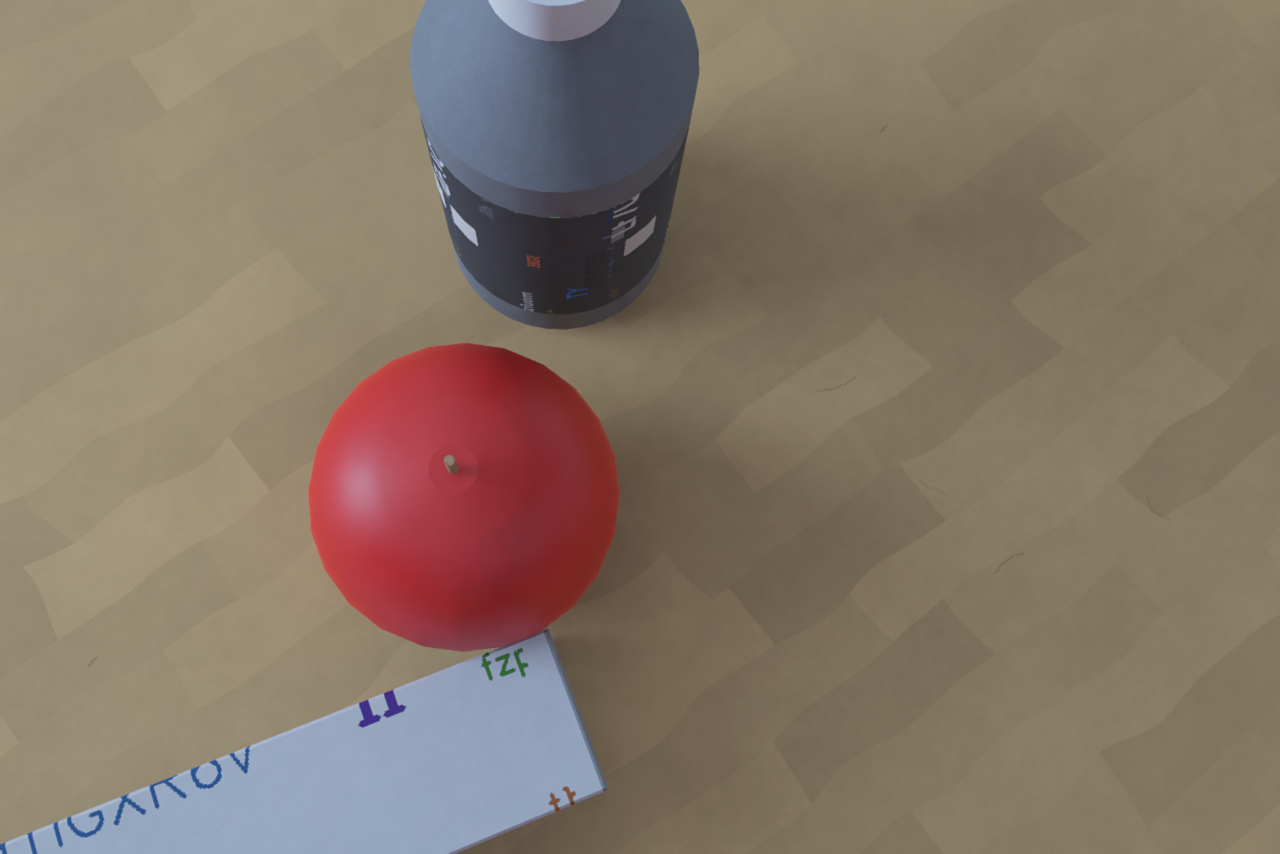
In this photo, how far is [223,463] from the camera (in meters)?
0.36

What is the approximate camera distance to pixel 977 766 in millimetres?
352

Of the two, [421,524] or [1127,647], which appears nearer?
[421,524]

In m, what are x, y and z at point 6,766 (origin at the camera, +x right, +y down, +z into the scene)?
(-0.180, 0.096, 0.336)

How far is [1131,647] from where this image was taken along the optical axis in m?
0.36

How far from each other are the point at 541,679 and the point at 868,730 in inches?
4.12

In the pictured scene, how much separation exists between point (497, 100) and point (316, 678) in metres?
0.18

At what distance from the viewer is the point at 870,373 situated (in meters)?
0.38

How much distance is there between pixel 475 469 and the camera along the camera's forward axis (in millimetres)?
286

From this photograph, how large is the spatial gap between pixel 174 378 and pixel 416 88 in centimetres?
14.1

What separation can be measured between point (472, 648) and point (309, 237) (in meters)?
0.15

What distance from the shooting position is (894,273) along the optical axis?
386 mm

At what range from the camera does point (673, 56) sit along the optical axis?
27.4 centimetres

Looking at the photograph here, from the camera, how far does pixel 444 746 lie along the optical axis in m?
0.31

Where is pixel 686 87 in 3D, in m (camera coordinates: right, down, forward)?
(0.011, -0.080, 0.279)

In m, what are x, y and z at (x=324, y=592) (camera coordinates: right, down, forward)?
(-0.094, 0.049, 0.352)

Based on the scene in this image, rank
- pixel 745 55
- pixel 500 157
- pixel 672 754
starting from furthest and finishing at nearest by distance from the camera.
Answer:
1. pixel 745 55
2. pixel 672 754
3. pixel 500 157

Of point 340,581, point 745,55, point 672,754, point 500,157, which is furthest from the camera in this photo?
point 745,55

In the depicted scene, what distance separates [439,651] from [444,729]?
44mm

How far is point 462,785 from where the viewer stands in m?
0.31

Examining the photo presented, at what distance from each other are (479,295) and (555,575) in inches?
4.55

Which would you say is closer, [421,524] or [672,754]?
[421,524]
